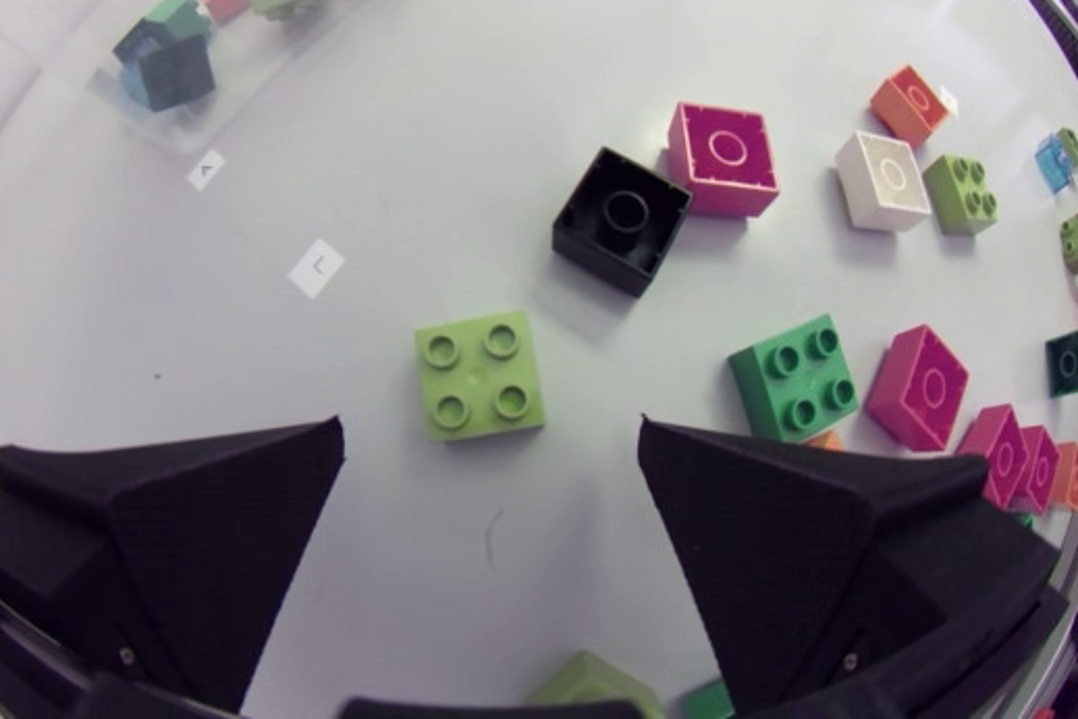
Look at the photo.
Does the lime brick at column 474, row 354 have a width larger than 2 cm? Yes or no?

Yes.

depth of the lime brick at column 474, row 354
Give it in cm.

12.5 cm.

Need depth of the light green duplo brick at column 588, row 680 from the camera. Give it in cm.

9.9 cm.

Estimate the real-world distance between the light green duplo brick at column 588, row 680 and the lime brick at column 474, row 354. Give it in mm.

99 mm.

